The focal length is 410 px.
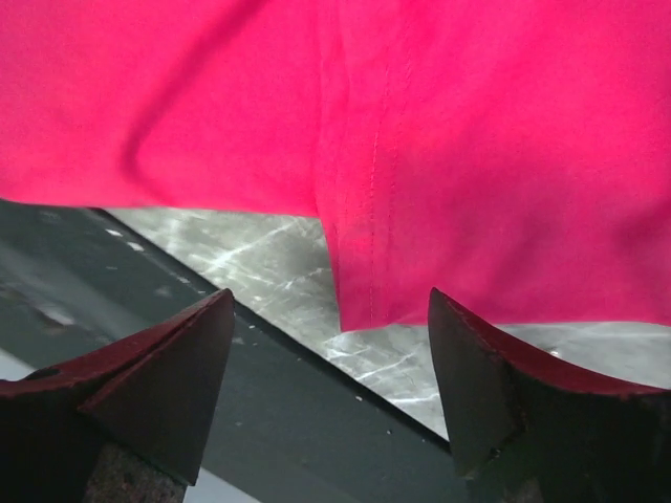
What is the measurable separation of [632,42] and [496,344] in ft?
0.333

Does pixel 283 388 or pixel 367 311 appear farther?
pixel 283 388

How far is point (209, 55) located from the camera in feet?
0.473

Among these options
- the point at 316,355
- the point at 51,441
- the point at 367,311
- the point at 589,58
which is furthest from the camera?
the point at 316,355

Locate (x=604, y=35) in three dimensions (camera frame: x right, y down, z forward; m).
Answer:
(0.078, -0.064, 0.122)

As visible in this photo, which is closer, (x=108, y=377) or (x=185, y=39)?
(x=108, y=377)

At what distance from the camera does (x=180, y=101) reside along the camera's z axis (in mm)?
153

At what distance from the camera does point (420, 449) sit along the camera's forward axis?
0.714 ft

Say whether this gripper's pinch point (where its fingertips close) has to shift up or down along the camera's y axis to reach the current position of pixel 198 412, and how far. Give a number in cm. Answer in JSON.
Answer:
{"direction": "down", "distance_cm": 2.7}

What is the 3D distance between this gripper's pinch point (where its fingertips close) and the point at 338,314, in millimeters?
41

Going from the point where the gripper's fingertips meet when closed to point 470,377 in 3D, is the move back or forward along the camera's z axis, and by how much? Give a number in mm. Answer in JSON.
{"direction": "back", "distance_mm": 50}

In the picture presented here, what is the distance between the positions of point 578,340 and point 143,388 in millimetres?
167

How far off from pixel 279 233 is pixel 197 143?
0.157 feet

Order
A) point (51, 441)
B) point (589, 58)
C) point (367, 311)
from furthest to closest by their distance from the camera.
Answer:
point (367, 311) → point (589, 58) → point (51, 441)

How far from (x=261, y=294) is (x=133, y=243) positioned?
0.208ft

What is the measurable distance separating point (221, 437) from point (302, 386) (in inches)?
2.69

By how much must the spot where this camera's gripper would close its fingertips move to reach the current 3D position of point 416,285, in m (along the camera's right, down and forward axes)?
(0.035, -0.004, 0.022)

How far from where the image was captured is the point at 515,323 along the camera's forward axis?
0.172 metres

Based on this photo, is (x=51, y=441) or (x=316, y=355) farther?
(x=316, y=355)

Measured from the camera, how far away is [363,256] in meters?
0.169

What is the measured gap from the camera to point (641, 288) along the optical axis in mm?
156

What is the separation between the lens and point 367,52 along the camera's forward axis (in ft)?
0.441

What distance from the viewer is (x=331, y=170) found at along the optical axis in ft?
0.507

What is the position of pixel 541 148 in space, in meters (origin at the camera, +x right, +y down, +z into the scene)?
(0.067, -0.034, 0.139)

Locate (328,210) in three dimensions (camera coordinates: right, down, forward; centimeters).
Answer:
(-0.6, -1.5, 16.2)

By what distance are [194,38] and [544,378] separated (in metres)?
0.147

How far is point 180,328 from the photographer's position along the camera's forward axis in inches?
4.13
